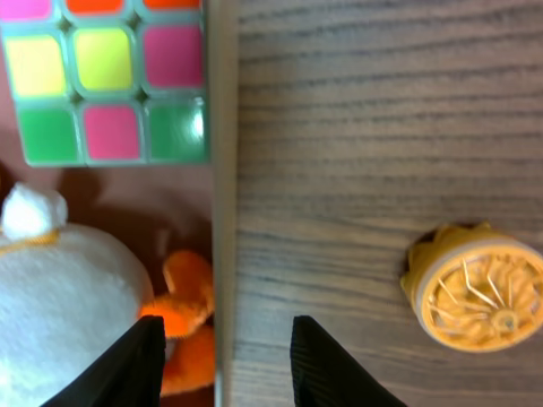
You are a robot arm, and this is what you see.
Suppose the orange toy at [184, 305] and the yellow wheel trade spots. Would the orange toy then be the one farther left in the image?
no
If the yellow wheel rolls and bumps the orange toy, does the orange toy get pushed right or left as the camera sees it?
left
